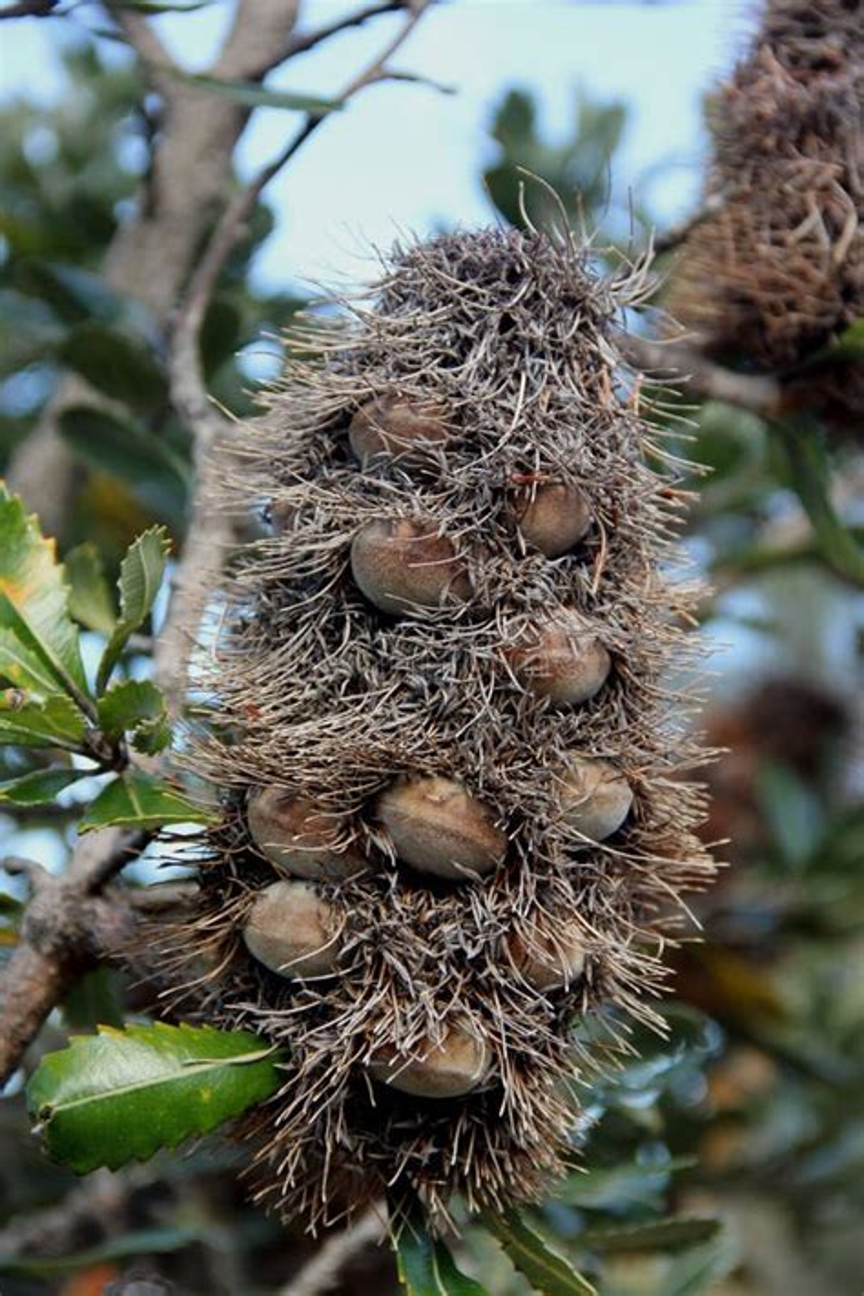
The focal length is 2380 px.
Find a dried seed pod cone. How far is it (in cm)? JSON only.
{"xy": [445, 733], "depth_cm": 32.8}
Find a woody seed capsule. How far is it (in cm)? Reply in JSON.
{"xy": [442, 828], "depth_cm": 32.4}
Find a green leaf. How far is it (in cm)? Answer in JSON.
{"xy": [144, 1090], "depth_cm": 31.6}
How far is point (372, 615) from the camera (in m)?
0.34
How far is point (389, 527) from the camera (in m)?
0.34
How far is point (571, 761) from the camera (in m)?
0.34
